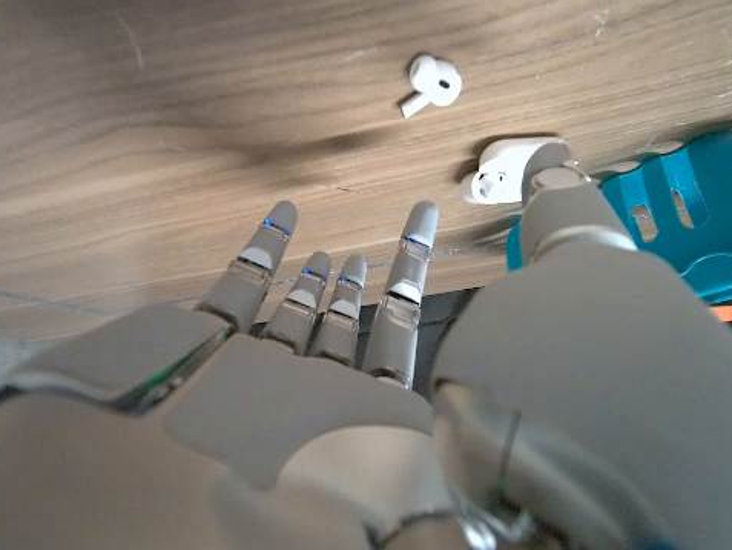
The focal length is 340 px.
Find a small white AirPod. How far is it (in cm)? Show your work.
Location: (431, 82)
Edge pixels: (409, 84), (457, 96)
Size in the image = sqrt((457 - 409)**2 + (96 - 84)**2) = 49 px
Real size ~ 2.4 cm
Depth = focal length * real size / size in the image = 340 * 2.4 / 49 = 16.7 cm
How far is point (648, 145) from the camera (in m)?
0.244
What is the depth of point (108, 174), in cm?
19.5
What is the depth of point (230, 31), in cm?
12.7
